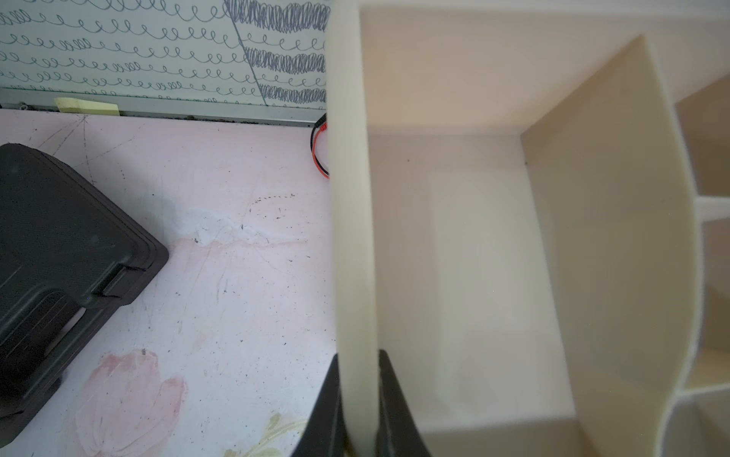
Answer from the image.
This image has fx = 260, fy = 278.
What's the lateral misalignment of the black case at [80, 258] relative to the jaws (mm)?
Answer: 271 millimetres left
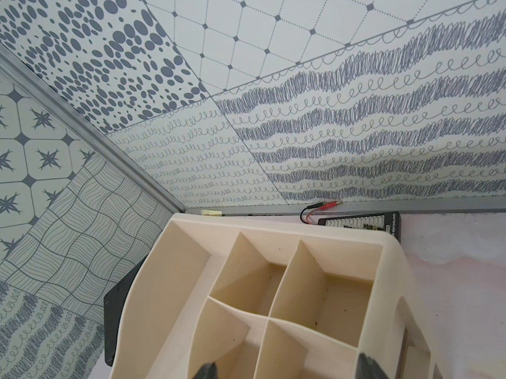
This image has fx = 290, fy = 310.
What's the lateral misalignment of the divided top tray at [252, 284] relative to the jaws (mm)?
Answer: 26 millimetres left
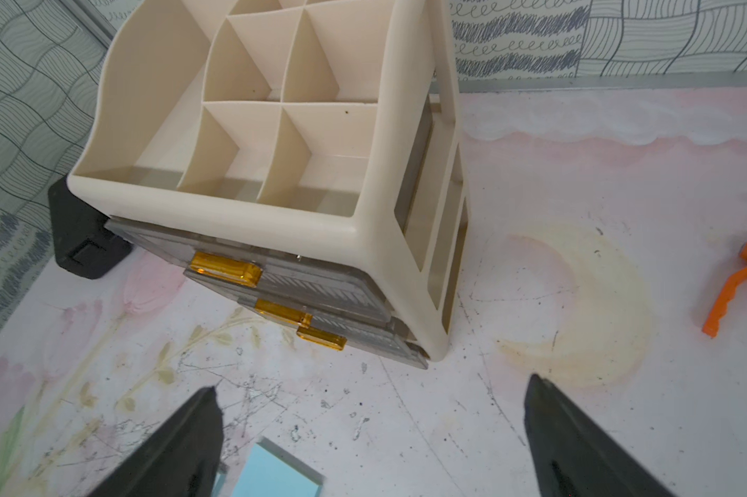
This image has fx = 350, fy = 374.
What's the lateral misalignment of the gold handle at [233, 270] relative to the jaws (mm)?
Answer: 77 millimetres left
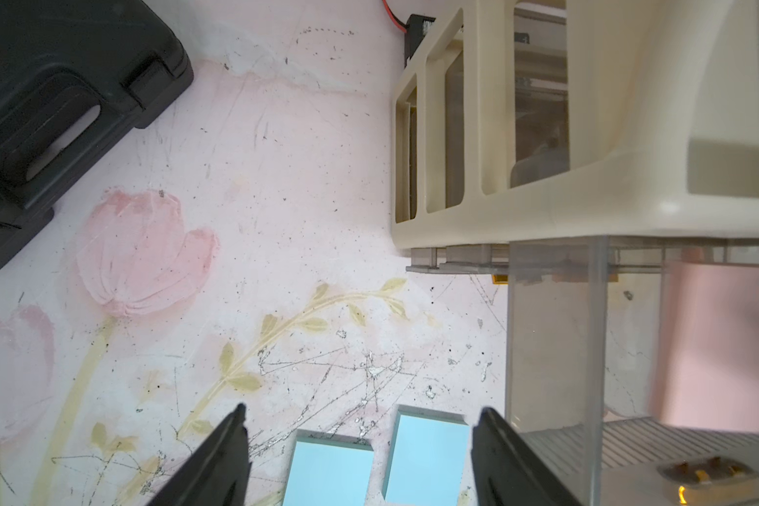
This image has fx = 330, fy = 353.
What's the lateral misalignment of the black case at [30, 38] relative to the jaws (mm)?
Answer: 227 millimetres left
